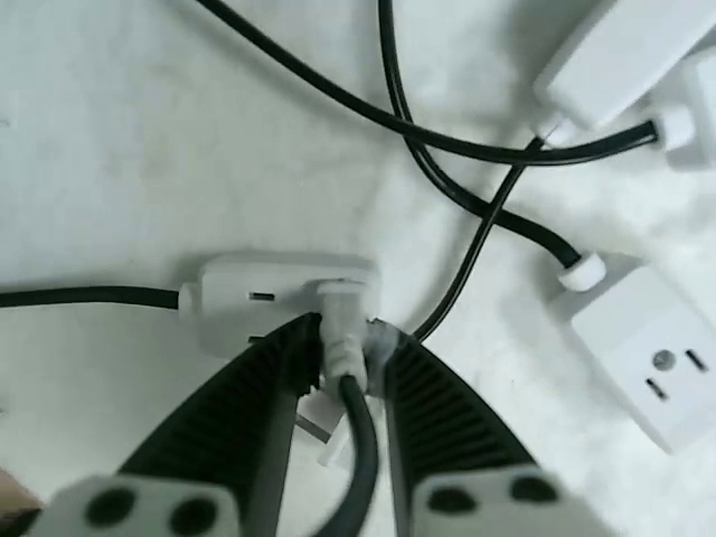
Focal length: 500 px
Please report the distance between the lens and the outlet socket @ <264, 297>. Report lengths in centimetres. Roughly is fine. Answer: around 14 centimetres
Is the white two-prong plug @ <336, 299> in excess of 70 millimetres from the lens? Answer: yes
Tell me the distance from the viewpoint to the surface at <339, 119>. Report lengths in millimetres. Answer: around 142 millimetres
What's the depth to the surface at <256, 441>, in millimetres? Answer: around 91 millimetres
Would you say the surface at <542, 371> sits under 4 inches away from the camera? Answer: no
